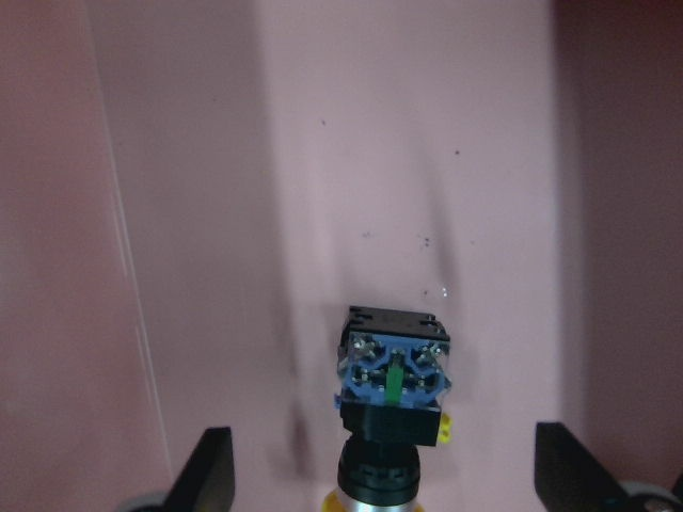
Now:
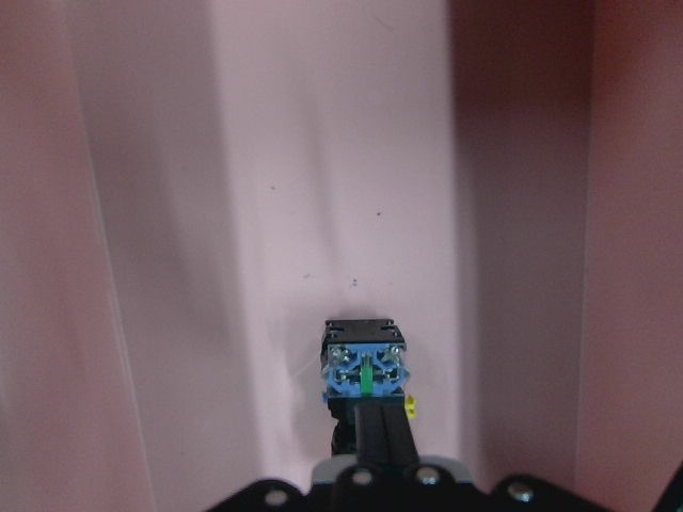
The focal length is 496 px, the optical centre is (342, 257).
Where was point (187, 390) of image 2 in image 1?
[220, 379]
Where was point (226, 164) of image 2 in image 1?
[266, 94]
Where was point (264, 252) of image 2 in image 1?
[313, 204]
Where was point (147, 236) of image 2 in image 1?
[171, 186]
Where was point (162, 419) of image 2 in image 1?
[191, 414]
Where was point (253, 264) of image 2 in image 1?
[300, 219]
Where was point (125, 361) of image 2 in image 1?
[146, 341]
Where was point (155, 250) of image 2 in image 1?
[180, 203]
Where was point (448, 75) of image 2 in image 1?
out of view
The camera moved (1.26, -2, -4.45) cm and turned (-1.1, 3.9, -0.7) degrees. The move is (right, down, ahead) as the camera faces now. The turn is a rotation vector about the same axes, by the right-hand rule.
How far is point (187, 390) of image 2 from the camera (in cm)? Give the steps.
Same point in image 1: (220, 379)
Lens distortion: small
Corrected for the turn = (220, 379) rotated by (1.1, -3.9, 0.7) degrees = (183, 369)
Shift in y = 369 - 390 = -21 px
Pixels from centre = 369 - 257 = 112 px
Depth = (focal length * move down - pixels from centre * move ahead) / shift = (496 * (-2) - 112 * (-4.45)) / (-21) = (-992 - (-498.4)) / (-21) = -493.6 / (-21) = 23.5 cm
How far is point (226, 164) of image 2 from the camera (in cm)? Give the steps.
Same point in image 1: (266, 94)
Lens distortion: small
Corrected for the turn = (266, 94) rotated by (1.1, -3.9, 0.7) degrees = (233, 80)
Shift in y = 80 - 164 = -84 px
Pixels from centre = 80 - 257 = -177 px
Depth = (focal length * move down - pixels from centre * move ahead) / shift = (496 * (-2) - (-177) * (-4.45)) / (-84) = (-992 - 787.65) / (-84) = -1779.65 / (-84) = 21.2 cm
